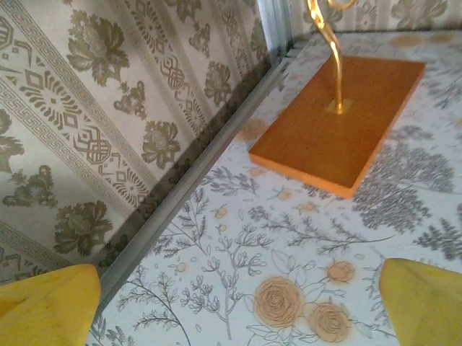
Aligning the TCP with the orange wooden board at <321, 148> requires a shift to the right.
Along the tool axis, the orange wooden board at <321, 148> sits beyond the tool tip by 206mm.
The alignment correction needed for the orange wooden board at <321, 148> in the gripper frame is 89mm right and 32mm down.
